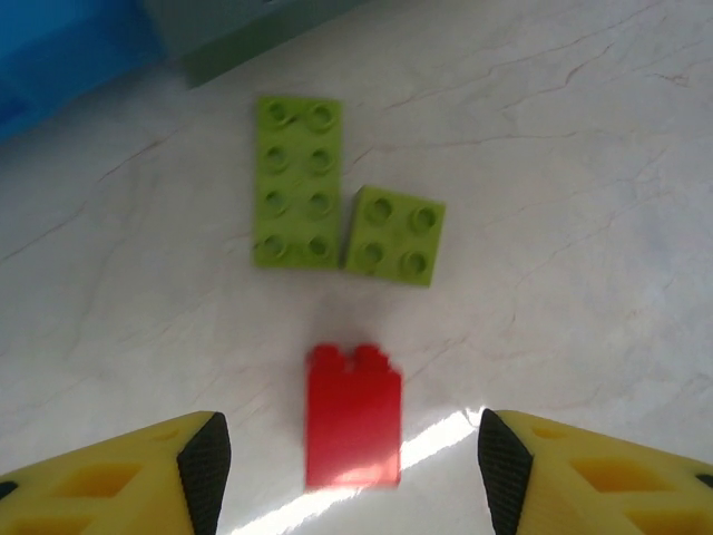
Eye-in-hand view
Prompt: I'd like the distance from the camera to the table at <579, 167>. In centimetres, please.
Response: 18.6

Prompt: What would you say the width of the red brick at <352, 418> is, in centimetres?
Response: 3.2

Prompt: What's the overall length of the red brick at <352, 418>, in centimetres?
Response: 5.0

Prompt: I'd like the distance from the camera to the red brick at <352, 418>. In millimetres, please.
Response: 143

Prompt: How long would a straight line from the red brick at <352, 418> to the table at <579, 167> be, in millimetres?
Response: 141

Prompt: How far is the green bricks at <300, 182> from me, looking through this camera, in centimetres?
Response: 16.1

